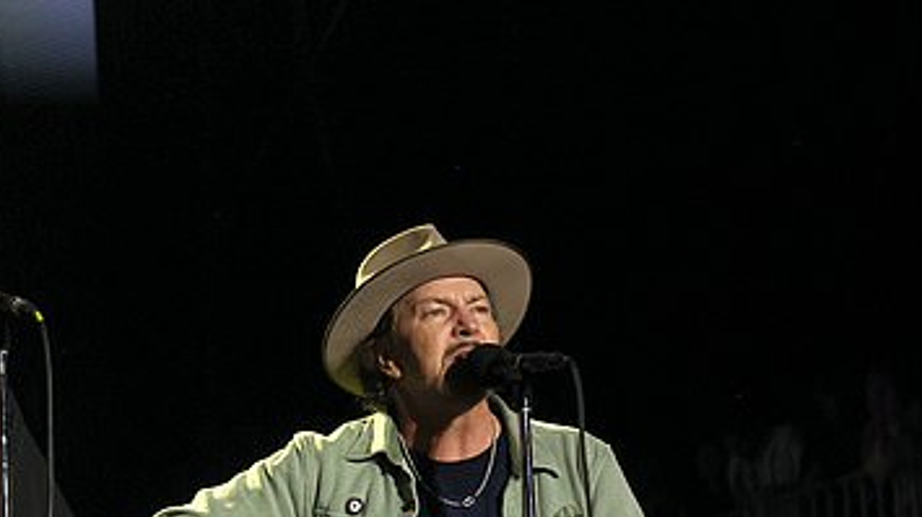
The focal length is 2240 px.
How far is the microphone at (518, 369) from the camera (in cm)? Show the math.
Edge pixels: (455, 362), (567, 372)
Real size parallel to the image plane: about 21.3 cm
Size in the image = sqrt((567 - 455)^2 + (372 - 362)^2) = 112 px
Depth = focal length * real size / size in the image = 2240 * 21.3 / 112 = 426.0 cm
